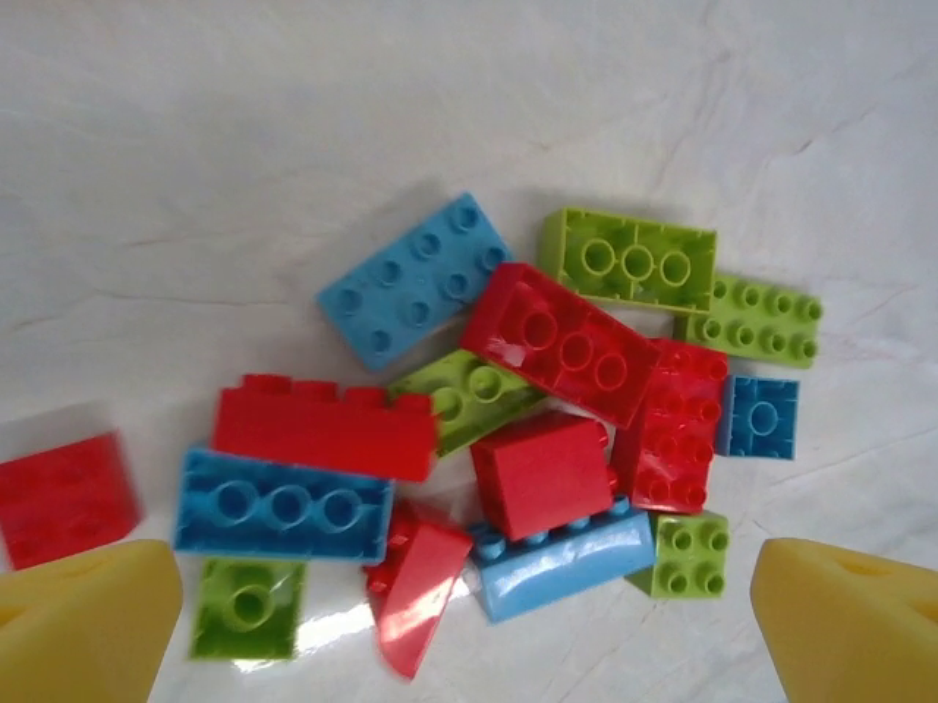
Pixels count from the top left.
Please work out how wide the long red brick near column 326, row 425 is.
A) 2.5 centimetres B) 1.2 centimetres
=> A
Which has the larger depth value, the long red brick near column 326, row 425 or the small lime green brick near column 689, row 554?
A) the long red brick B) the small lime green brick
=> B
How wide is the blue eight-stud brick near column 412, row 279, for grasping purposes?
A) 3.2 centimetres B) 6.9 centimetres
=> A
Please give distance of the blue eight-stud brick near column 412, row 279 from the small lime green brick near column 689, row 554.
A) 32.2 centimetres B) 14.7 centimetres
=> B
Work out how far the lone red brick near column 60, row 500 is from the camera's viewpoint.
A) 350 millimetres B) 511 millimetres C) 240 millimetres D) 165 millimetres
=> D
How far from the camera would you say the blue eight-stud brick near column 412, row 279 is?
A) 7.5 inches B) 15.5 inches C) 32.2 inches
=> A
